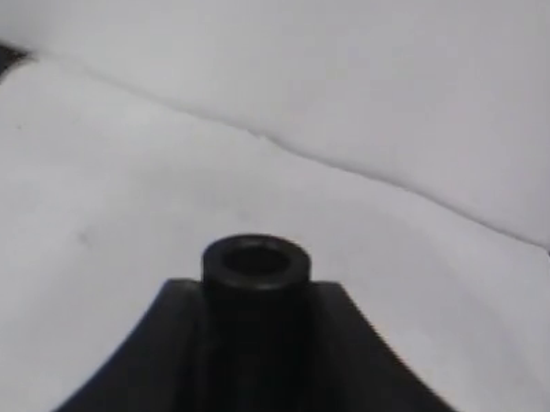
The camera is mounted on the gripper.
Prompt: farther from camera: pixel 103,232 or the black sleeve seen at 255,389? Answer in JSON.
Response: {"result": "pixel 103,232"}

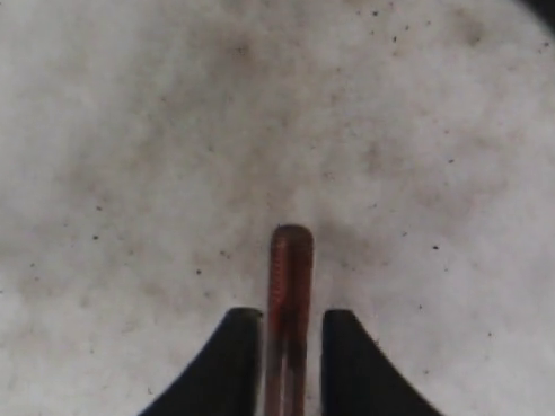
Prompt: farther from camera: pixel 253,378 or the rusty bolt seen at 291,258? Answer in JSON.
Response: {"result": "rusty bolt seen at 291,258"}

